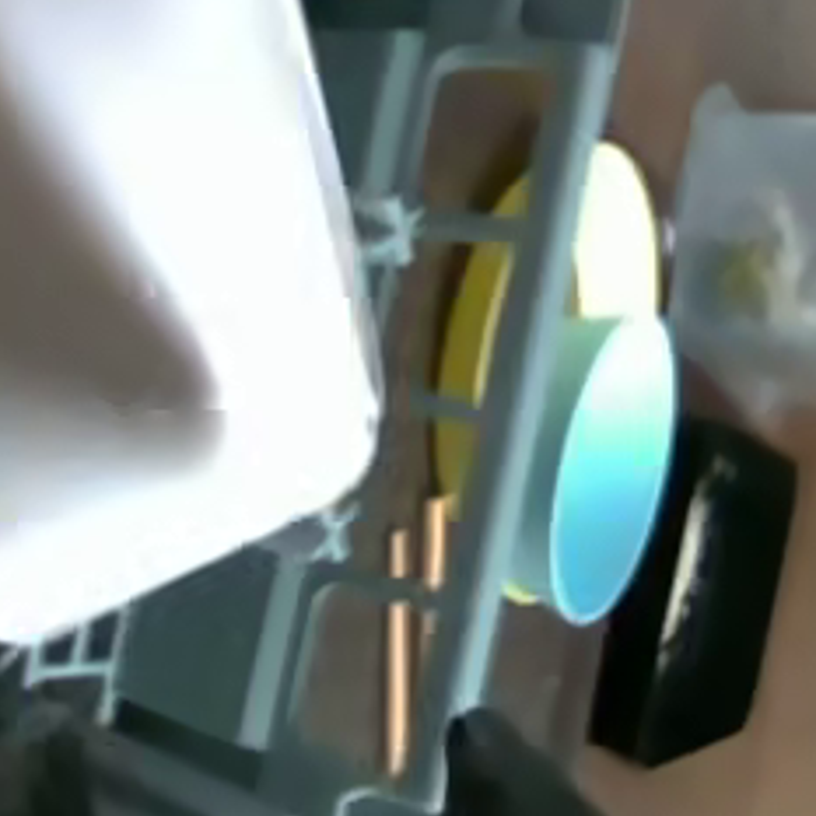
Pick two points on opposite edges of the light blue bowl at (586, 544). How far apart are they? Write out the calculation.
True size: about 12.0 cm
Edges: (561, 616), (635, 320)
Size in the image = sqrt((635 - 561)^2 + (616 - 320)^2) = 305 px
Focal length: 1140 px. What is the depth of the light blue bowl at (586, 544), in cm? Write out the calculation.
Depth = focal length * true size / size in the image = 1140 * 12.0 / 305 = 44.9 cm
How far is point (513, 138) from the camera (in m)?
0.432
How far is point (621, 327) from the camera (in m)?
0.402
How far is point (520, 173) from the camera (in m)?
0.444
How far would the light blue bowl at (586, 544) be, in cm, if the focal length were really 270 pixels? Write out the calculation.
Depth = focal length * true size / size in the image = 270 * 12.0 / 305 = 10.6 cm
